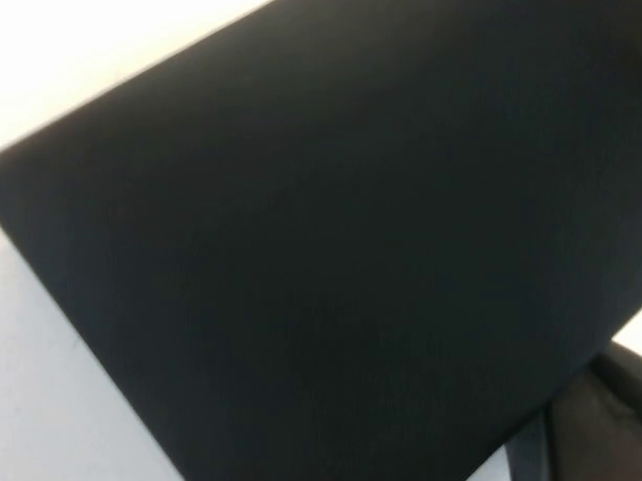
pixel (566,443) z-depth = 7.9 cm.
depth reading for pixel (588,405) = 8.3 cm.
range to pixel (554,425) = 8.2 cm.
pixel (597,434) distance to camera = 7.8 cm.
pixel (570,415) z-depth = 8.3 cm.
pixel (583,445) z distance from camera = 7.8 cm.
